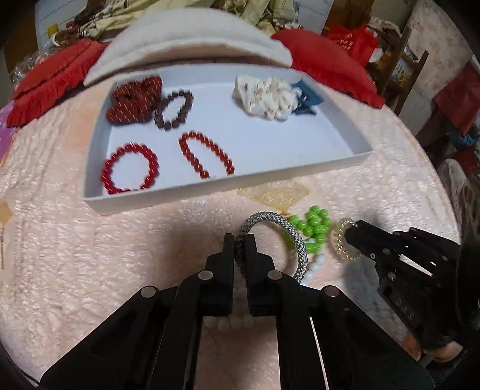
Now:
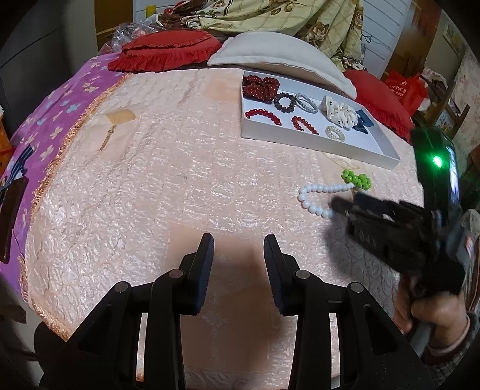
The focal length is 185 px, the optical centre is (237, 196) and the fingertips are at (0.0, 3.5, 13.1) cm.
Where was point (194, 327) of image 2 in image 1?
out of view
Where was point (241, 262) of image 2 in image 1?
out of view
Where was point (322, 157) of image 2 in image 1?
[238, 201]
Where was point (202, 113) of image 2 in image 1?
[59, 187]
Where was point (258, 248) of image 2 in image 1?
out of view
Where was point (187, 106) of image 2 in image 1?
[47, 177]
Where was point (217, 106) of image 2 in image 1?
[78, 160]
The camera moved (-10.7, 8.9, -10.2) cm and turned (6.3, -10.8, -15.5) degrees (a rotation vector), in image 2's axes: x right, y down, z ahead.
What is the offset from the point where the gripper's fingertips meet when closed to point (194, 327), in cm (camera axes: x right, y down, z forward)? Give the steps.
Match in image 1: out of view, so can't triangulate
Estimated depth ≈ 12.5 cm
Right of the camera ≈ -3.6 cm
Down from the camera ≈ 11.0 cm
From the fingertips = (right, down, depth) − fingertips = (-3.6, 11.0, 12.5) − (0.0, 3.5, 13.1) = (-3.6, 7.5, -0.6) cm
Between the fingers? no
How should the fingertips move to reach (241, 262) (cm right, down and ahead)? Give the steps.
Match in image 1: out of view, so can't triangulate
Estimated depth ≈ 16.4 cm
Right of the camera ≈ 0.3 cm
Down from the camera ≈ 6.0 cm
From the fingertips = (right, down, depth) − fingertips = (0.3, 6.0, 16.4) − (0.0, 3.5, 13.1) = (0.3, 2.5, 3.3) cm
Between the fingers? no
